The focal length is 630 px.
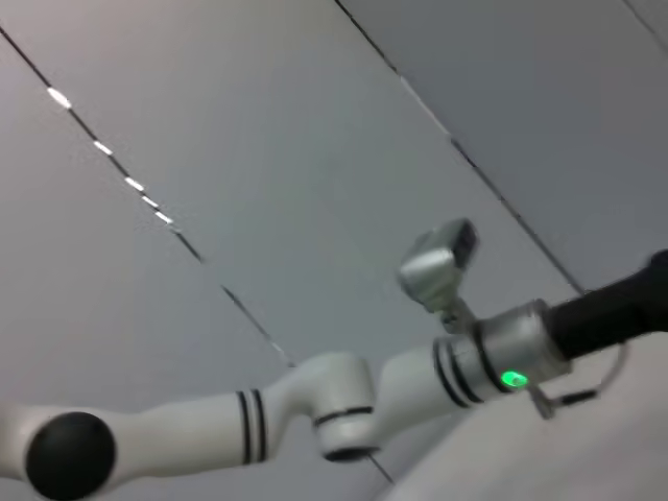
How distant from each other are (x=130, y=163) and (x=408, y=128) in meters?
0.403

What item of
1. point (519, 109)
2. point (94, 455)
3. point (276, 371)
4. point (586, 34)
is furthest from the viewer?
point (276, 371)

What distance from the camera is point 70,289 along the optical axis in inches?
33.66

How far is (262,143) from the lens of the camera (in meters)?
0.919

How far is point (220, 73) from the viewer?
0.915 metres

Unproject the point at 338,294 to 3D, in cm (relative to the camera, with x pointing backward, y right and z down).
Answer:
(-92.3, -0.4, 6.3)

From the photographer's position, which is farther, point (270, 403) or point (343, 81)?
point (343, 81)

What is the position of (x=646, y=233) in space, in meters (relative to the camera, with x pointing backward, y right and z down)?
(-0.755, 0.361, -0.022)

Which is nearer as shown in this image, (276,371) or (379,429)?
(379,429)

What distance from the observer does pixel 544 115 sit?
755 mm

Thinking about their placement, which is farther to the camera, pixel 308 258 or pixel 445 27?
pixel 308 258

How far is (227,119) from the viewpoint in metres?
0.913

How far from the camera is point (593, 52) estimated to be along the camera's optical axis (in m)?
0.633

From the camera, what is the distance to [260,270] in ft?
2.974

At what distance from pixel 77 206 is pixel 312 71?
381 millimetres

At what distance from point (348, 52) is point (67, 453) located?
0.673 metres

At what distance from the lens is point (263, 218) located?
912 millimetres

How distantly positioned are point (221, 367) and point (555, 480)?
461 mm

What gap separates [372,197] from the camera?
93.7cm

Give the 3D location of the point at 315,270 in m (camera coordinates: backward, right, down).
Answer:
(-0.920, -0.037, 0.027)

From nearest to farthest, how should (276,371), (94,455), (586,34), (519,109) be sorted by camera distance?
1. (94,455)
2. (586,34)
3. (519,109)
4. (276,371)

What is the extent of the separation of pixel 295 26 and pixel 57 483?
691 mm

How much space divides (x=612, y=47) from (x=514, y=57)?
134 mm
